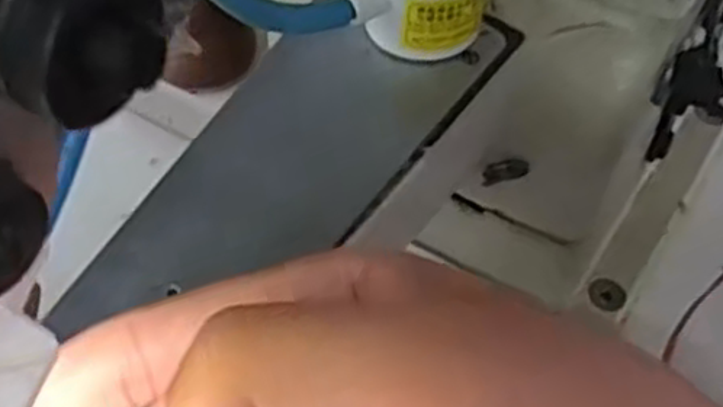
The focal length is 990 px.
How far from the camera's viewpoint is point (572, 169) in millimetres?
350

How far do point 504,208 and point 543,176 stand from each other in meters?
0.03

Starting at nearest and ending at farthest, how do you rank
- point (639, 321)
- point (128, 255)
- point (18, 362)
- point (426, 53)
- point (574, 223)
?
point (18, 362)
point (128, 255)
point (426, 53)
point (574, 223)
point (639, 321)

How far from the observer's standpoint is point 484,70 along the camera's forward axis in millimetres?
298

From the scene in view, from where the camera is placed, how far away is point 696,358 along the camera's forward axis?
414mm

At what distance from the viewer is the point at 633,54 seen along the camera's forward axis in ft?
1.05

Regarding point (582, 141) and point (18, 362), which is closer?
point (18, 362)

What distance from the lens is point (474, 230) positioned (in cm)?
39.4

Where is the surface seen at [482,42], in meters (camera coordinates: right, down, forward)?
(0.036, -0.048, 0.303)

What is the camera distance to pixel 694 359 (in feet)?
1.36

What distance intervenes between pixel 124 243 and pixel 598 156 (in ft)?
0.55

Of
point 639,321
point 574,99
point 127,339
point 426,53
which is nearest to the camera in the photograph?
point 127,339

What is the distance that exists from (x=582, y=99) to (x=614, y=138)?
0.73 inches

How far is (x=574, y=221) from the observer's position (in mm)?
366

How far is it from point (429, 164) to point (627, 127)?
8.7cm

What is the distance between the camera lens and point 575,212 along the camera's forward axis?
36.3 cm

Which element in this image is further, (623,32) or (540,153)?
(540,153)

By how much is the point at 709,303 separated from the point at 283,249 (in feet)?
0.76

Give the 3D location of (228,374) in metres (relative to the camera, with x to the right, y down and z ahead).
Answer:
(-0.021, 0.027, 0.156)

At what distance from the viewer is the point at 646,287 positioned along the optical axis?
43.5 cm

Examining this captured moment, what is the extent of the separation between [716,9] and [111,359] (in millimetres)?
262

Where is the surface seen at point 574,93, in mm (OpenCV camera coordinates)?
(69, -36, 328)

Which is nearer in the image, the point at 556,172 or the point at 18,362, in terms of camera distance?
the point at 18,362
